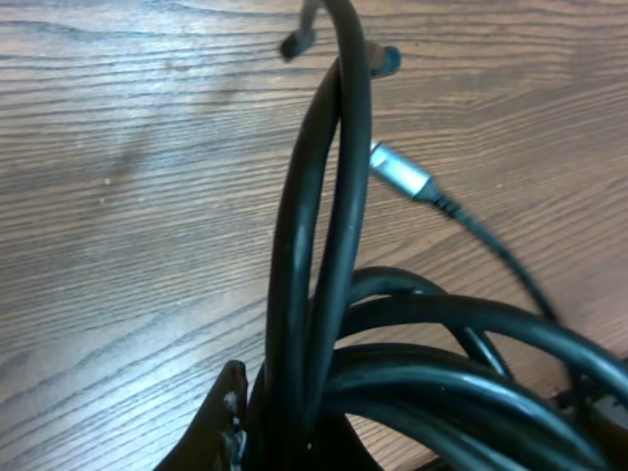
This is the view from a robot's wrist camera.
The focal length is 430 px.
depth to the surface at (69,435) (centimeters):
23.0
estimated depth of the surface at (202,50) (centimeters):
22.4
extra camera distance the surface at (605,237) compared to the surface at (471,90) (centimeters):
10.9
measured depth of the surface at (3,453) (centimeters):
21.6
3D dist the surface at (69,435) to the surface at (35,450) (centimeters):
1.8
estimated depth of the surface at (35,450) (centimeters):
22.3
the surface at (230,346) depth (centimeters):
26.5
